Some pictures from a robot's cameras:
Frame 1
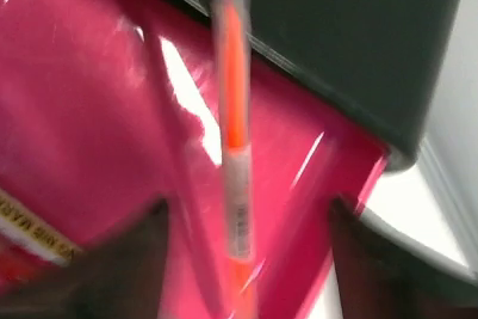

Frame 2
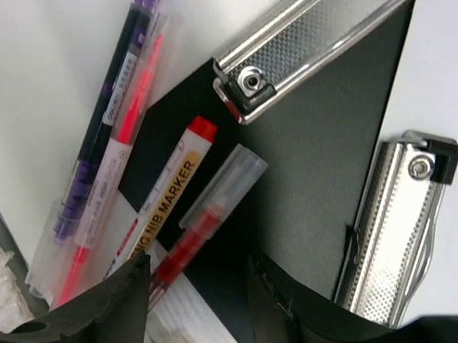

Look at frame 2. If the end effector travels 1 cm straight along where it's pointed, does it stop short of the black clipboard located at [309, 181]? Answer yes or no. yes
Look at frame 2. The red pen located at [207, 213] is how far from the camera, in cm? approximately 15 cm
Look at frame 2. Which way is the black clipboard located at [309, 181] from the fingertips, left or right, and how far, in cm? 5 cm to the right
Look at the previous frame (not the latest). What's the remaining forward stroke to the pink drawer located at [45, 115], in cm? approximately 4 cm
